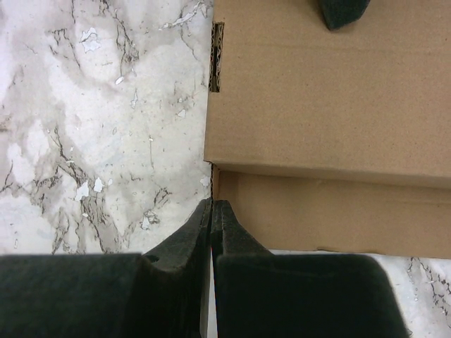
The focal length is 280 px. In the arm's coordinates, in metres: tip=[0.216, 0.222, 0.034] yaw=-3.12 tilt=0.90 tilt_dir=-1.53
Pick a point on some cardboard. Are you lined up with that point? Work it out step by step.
Cardboard: at (348, 103)
Going straight down, the gripper lands at: (216, 200)
Error right in the picture ≈ 0.059 m
Error up in the picture ≈ 0.045 m
Picture right, in the arm's axes = (cos(yaw), sin(yaw)) = (cos(-3.12), sin(-3.12)) = (-1.000, -0.022)
Picture up, in the arm's axes = (-sin(yaw), cos(yaw)) = (0.022, -1.000)
Move = error right · picture right + error up · picture up = 0.059 · (-1.000, -0.022) + 0.045 · (0.022, -1.000) = (-0.058, -0.046) m
New position = tip + move = (0.216, 0.222) + (-0.058, -0.046) = (0.158, 0.176) m
Length of the move = √((-0.058)² + (-0.046)²) = 0.074 m
Lined up (within 0.02 m)? 0.074 ≥ 0.02, so no
